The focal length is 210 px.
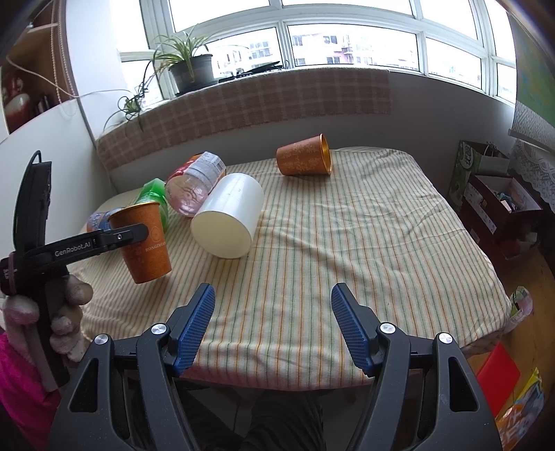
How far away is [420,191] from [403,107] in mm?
321

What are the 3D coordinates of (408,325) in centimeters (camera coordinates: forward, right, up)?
(15.3, 12.2, -8.6)

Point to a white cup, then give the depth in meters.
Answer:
(227, 215), 0.211 meters

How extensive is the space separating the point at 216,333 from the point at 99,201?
2.283ft

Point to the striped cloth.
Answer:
(347, 249)

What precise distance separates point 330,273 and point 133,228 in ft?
0.675

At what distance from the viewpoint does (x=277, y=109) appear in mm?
472

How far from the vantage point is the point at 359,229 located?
25.0 centimetres

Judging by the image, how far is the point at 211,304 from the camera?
0.349 feet

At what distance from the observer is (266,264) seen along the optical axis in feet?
0.791

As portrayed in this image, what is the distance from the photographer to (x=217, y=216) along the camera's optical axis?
0.701 feet

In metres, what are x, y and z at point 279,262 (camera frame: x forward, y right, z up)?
(0.241, 0.007, -0.035)

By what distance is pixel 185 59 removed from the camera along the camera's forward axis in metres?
0.441

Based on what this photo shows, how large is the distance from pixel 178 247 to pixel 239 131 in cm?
36.3

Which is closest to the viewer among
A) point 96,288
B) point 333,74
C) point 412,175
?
point 96,288

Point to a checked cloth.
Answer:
(260,104)

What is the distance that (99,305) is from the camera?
223mm

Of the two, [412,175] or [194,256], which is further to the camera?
[412,175]

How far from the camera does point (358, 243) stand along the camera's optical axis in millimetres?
235

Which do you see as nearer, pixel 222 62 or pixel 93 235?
pixel 93 235
